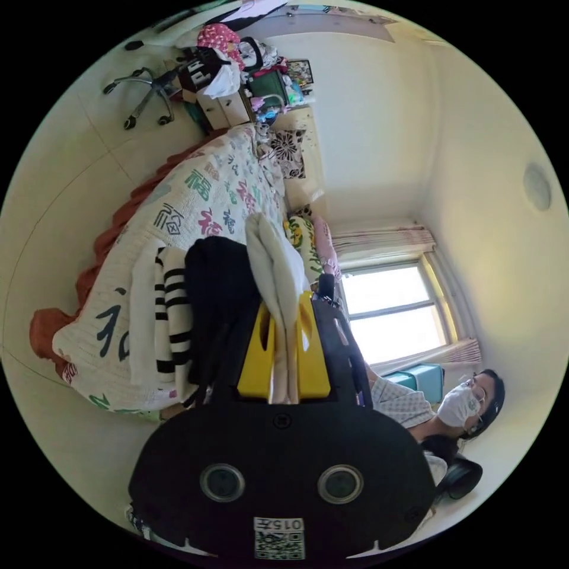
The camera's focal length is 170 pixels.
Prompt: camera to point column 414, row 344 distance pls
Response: roughly 2.15 metres

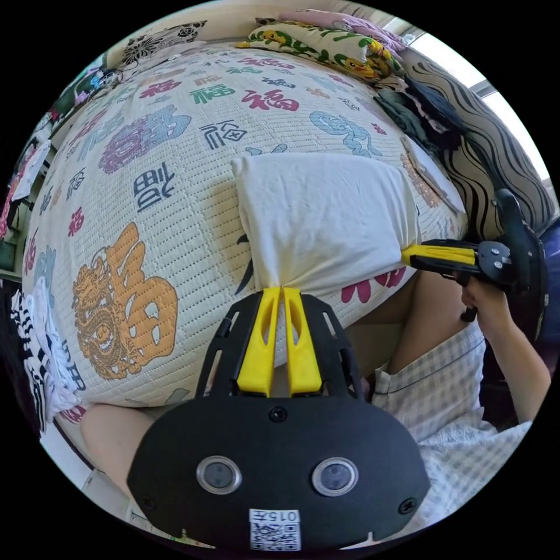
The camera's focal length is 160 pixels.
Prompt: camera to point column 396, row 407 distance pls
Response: roughly 0.21 metres

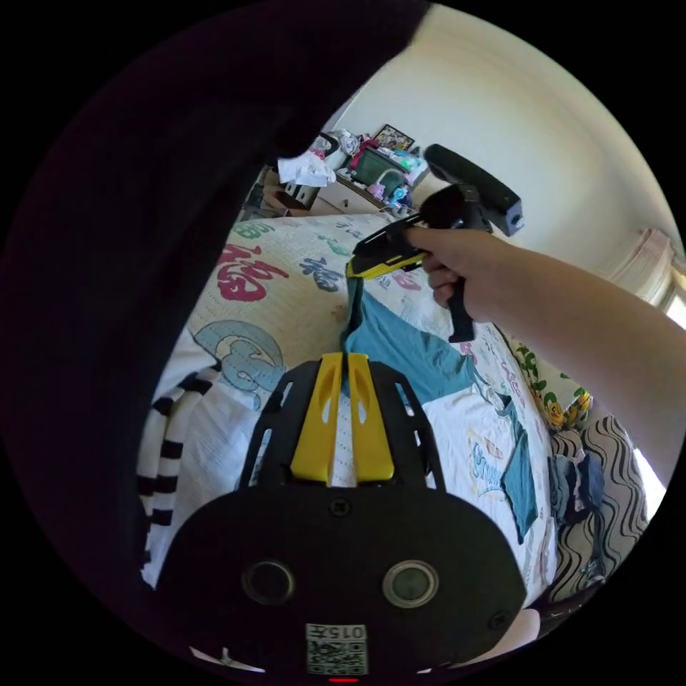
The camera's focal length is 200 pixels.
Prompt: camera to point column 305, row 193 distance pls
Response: roughly 1.62 metres

